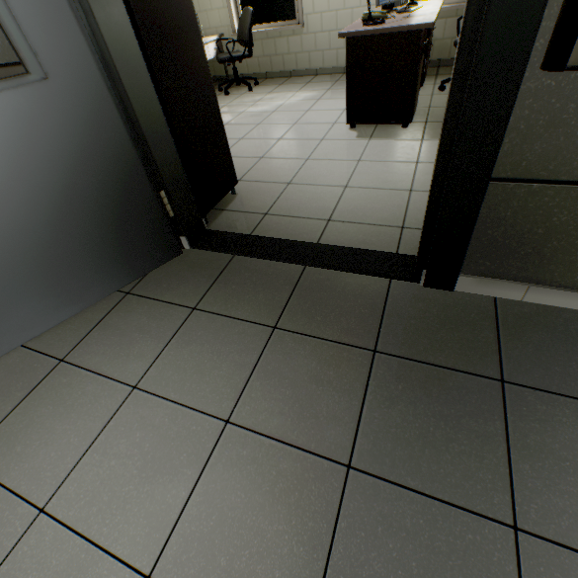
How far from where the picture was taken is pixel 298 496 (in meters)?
1.09

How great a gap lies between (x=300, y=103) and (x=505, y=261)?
4.01 meters

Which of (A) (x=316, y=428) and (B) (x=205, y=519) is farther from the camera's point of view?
(A) (x=316, y=428)

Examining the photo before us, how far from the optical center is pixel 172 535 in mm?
1060

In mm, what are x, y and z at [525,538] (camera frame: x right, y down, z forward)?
(689, 728, 951)

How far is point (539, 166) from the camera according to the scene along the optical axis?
3.78ft

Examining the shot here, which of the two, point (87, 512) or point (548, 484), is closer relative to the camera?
point (548, 484)

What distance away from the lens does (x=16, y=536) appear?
1.11 m

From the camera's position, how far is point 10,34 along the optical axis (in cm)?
116

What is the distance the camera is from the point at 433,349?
142cm

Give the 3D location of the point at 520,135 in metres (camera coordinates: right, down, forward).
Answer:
(0.82, -0.54, 1.11)

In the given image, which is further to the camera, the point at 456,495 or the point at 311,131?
the point at 311,131

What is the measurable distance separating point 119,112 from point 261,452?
168 centimetres

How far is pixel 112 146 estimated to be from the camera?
1.56m

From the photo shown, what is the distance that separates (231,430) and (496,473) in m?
0.94

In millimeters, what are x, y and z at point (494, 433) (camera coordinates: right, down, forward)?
(737, 515, 1156)

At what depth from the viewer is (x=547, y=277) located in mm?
1437

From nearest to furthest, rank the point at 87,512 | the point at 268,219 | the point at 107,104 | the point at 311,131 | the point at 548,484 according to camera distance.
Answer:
the point at 548,484
the point at 87,512
the point at 107,104
the point at 268,219
the point at 311,131

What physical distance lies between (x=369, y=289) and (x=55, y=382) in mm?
1648

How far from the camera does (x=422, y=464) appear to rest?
1114mm

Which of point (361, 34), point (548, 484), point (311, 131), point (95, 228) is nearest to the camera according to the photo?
point (548, 484)

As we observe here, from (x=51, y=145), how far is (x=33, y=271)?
0.63 metres

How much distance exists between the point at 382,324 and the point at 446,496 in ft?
2.34
